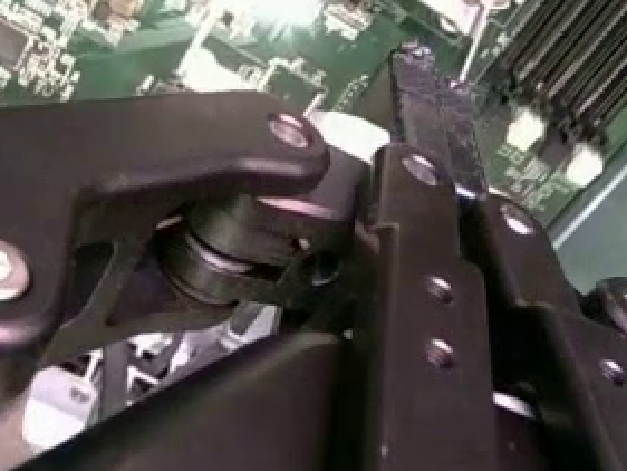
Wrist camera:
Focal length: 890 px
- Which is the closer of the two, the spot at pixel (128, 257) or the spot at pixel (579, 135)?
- the spot at pixel (128, 257)
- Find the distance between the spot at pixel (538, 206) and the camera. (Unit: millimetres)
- approximately 264 millimetres
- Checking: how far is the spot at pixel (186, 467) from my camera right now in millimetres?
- approximately 68 millimetres
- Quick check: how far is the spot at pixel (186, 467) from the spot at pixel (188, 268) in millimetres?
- approximately 45 millimetres
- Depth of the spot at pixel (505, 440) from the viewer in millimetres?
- approximately 89 millimetres
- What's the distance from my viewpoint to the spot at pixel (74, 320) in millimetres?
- approximately 97 millimetres
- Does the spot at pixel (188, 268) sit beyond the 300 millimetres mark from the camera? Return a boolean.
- false
